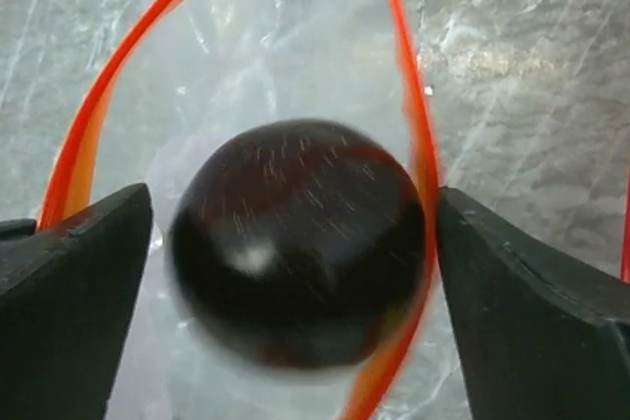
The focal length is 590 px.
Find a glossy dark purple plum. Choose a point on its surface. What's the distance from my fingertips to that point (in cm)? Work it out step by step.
Where the fingertips would meet: at (289, 202), depth ≈ 14.9 cm
Glossy dark purple plum: at (297, 230), depth ≈ 12.5 cm
Ahead = object depth - fingertip depth = 12.5 - 14.9 = -2.4 cm
Right of the fingertips ≈ 0.2 cm
Down from the fingertips ≈ 0.3 cm
Total distance = sqrt(ahead^2 + right^2 + down^2) = sqrt((-2.4)^2 + 0.2^2 + 0.3^2) = 2.4 cm
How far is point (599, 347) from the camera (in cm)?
6.6
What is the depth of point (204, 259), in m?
0.129
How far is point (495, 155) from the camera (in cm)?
31.4
